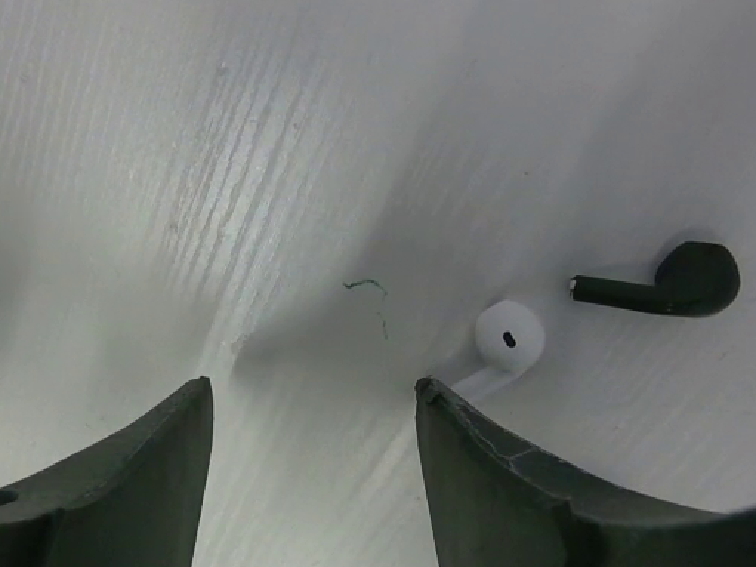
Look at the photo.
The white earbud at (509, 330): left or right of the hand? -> right
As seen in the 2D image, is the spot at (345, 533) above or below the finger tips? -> below
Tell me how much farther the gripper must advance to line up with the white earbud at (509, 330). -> about 0.006m
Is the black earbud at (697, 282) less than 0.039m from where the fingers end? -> no
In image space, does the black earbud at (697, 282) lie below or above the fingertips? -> above
